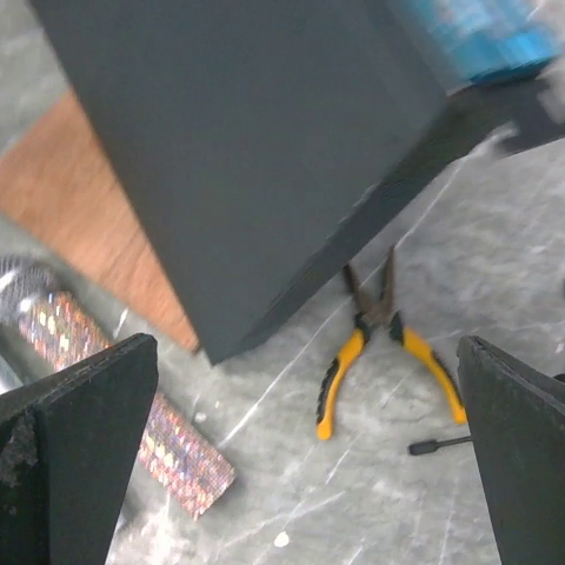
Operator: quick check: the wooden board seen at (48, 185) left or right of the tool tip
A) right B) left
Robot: B) left
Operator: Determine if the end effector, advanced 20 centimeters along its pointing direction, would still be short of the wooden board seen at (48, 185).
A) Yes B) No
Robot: A) Yes
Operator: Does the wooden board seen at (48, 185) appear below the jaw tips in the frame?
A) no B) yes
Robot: A) no
